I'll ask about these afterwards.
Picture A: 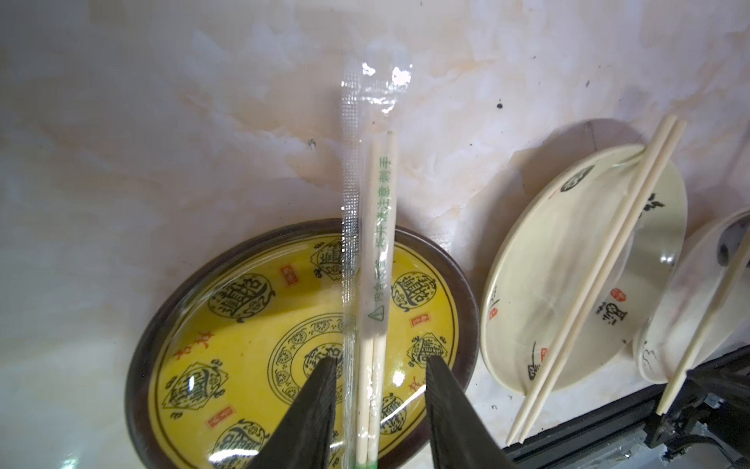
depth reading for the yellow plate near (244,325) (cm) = 10.9
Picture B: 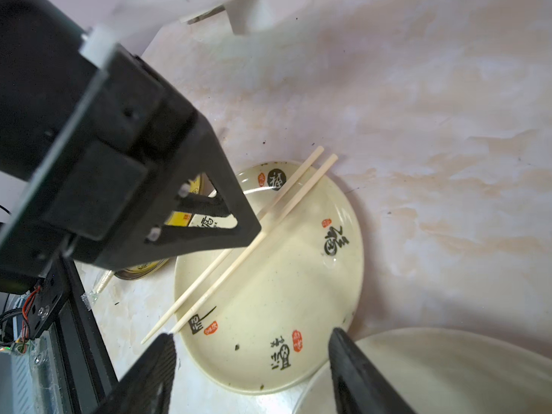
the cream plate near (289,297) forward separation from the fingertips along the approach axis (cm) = 6.3
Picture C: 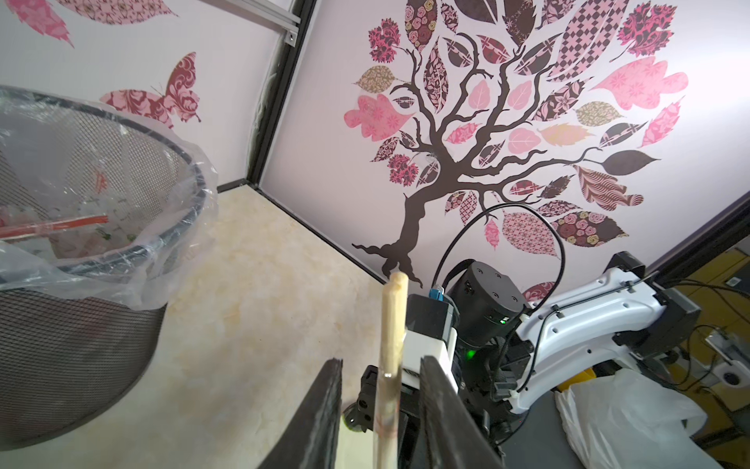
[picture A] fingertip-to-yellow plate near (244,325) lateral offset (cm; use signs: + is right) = -5.6
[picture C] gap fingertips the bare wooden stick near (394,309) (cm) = 2.5
